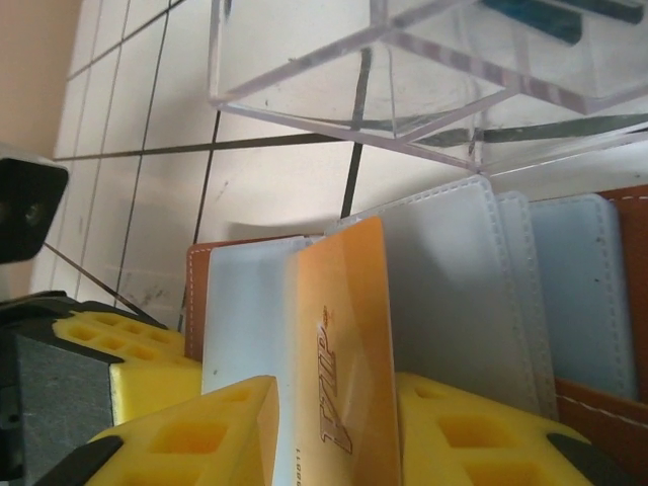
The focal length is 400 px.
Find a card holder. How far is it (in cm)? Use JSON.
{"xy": [574, 228], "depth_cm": 8.0}
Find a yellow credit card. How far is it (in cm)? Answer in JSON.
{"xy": [345, 390], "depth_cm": 9.0}
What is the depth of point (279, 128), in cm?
16.4
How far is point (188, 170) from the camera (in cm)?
21.8
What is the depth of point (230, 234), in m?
0.180
